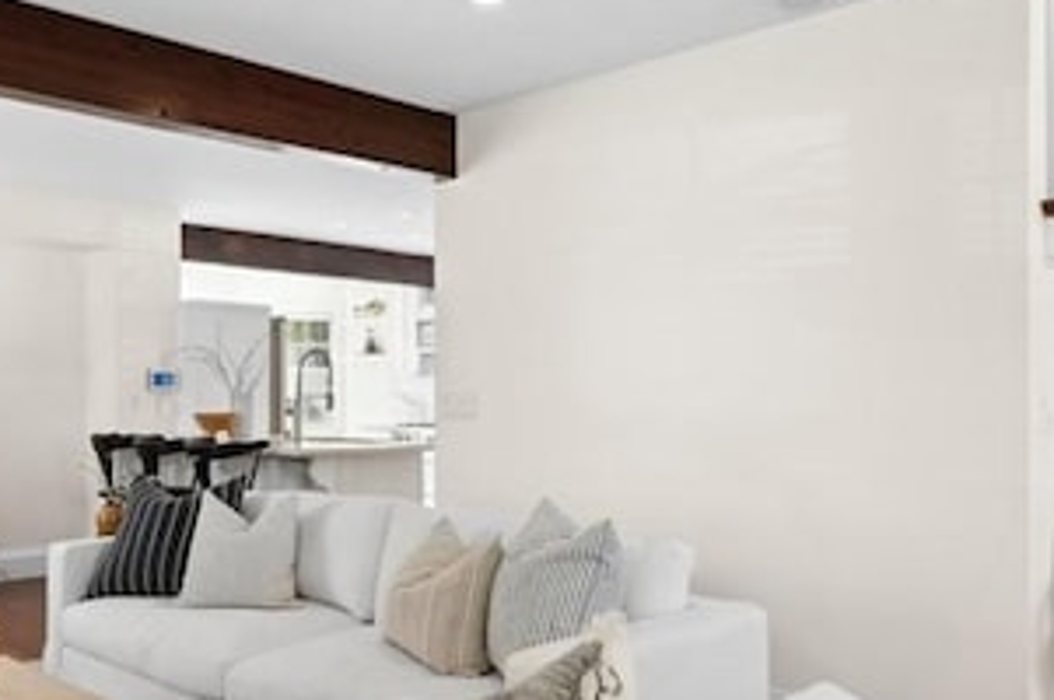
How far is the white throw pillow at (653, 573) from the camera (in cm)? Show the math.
Opposite edges: (659, 536), (658, 616)
Actual span: about 21.7 cm
Span in pixels = sqrt((659 - 658)^2 + (616 - 536)^2) = 80 px
Focal length: about 1090 px
Distance from the camera = focal length * actual span / span in pixels = 1090 * 21.7 / 80 = 295.7 cm
